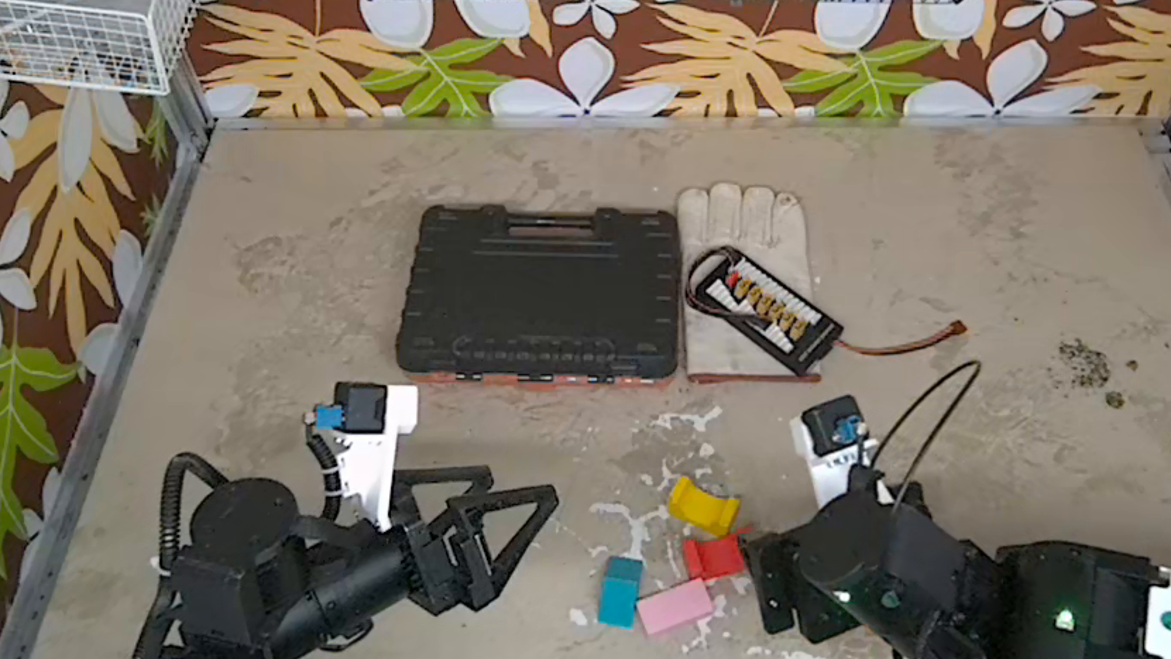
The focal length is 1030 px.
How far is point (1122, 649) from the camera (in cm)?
49.8
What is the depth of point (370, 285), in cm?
107.9
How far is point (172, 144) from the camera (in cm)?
123.6
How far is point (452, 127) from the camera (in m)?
1.26
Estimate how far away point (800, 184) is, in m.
1.17
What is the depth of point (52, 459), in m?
0.98
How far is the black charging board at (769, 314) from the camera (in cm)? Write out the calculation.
Opposite edges: (708, 270), (830, 357)
Physical size ≈ 14.7 cm
Size in pixels = √((830 − 708)² + (357 − 270)²) = 150 px
Depth = focal length × physical size ÷ size in pixels = 1030 × 14.7 ÷ 150 = 100.9 cm
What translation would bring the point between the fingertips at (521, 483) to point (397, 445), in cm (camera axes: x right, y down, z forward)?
-7.1, -4.0, -6.5
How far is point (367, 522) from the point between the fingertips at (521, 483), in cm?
11.0
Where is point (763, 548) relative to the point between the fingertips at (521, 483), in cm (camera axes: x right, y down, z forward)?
16.1, 2.7, -5.9
